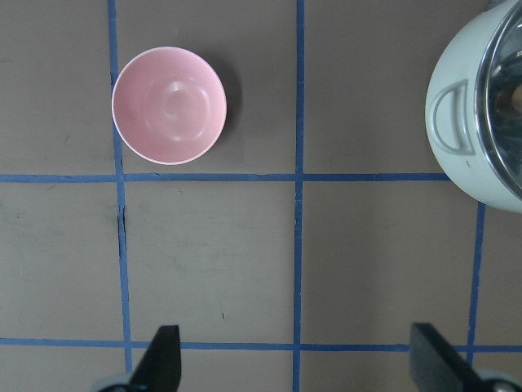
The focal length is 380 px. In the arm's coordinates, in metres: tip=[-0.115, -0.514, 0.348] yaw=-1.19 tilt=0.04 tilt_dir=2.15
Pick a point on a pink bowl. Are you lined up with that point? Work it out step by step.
Pink bowl: at (169, 101)
Where the gripper would land: (283, 210)
Gap right in the image ≈ -0.146 m
Gap up in the image ≈ 0.142 m
Image right, in the arm's axes = (cos(yaw), sin(yaw)) = (cos(-1.19), sin(-1.19)) = (0.372, -0.928)
Image up, in the arm's axes = (-sin(yaw), cos(yaw)) = (0.928, 0.372)
Move = gap right · image right + gap up · image up = -0.146 · (0.372, -0.928) + 0.142 · (0.928, 0.372) = (0.077, 0.188) m
Target = tip + move = (-0.115, -0.514) + (0.077, 0.188) = (-0.038, -0.326) m
Length of the move = √(0.077² + 0.188²) = 0.203 m
Lined up (within 0.02 m)? 0.203 ≥ 0.02, so no
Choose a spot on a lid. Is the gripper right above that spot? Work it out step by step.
Lid: at (506, 60)
Where the gripper would land: (283, 210)
Gap right in the image ≈ 0.251 m
Gap up in the image ≈ 0.178 m
Image right, in the arm's axes = (cos(yaw), sin(yaw)) = (cos(-1.19), sin(-1.19)) = (0.372, -0.928)
Image up, in the arm's axes = (-sin(yaw), cos(yaw)) = (0.928, 0.372)
Move = gap right · image right + gap up · image up = 0.251 · (0.372, -0.928) + 0.178 · (0.928, 0.372) = (0.259, -0.167) m
Target = tip + move = (-0.115, -0.514) + (0.259, -0.167) = (0.144, -0.681) m
Length of the move = √(0.259² + (-0.167)²) = 0.308 m
Lined up (within 0.02 m)? 0.308 ≥ 0.02, so no
